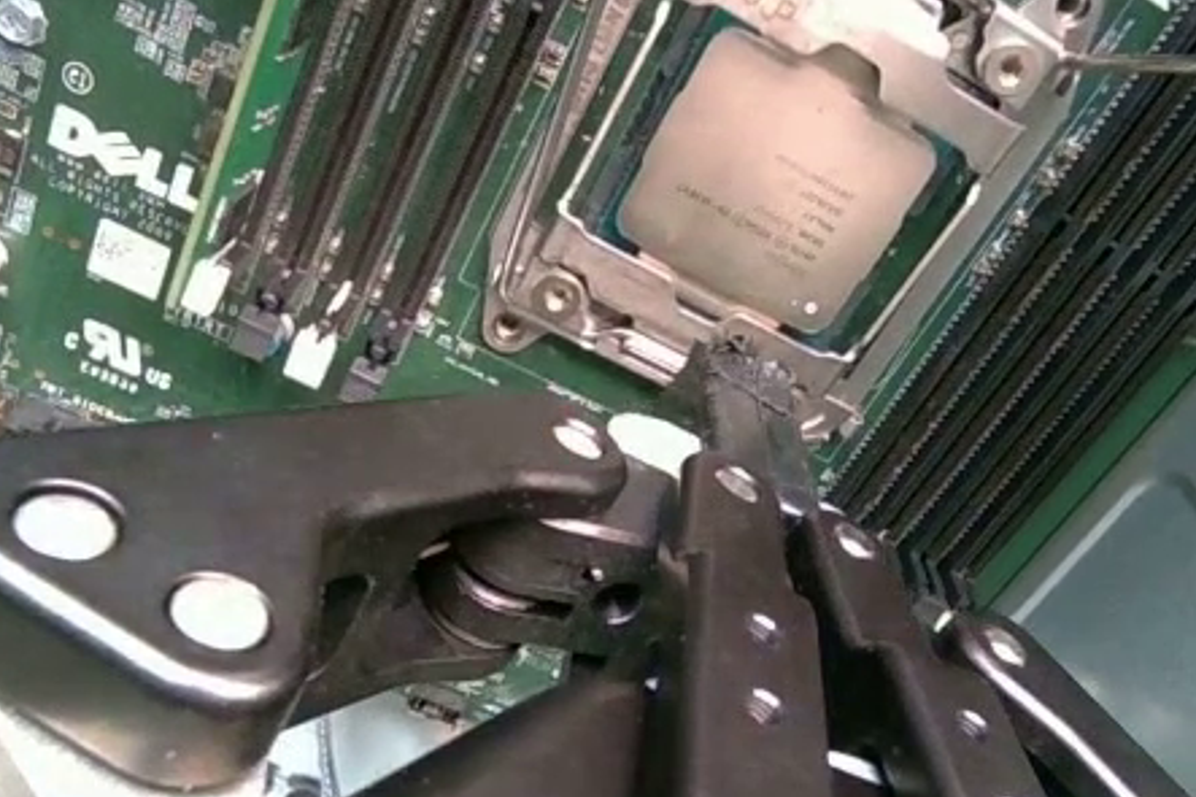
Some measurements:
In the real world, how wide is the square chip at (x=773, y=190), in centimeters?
4
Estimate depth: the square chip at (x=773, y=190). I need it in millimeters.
177
